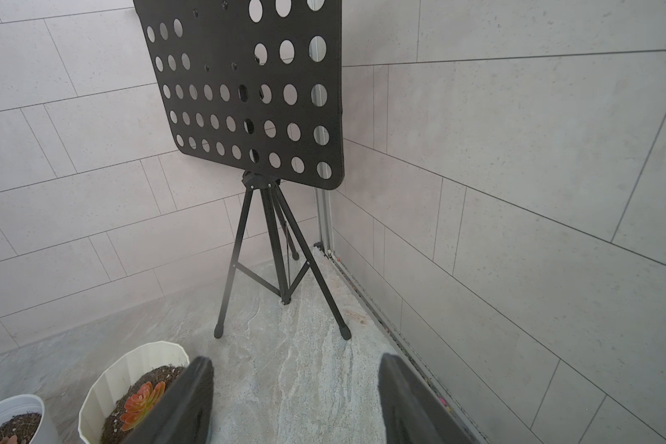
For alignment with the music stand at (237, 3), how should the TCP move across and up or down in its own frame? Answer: 7.4 cm to the left and 14.1 cm up
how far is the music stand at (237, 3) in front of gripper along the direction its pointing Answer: 35.2 cm
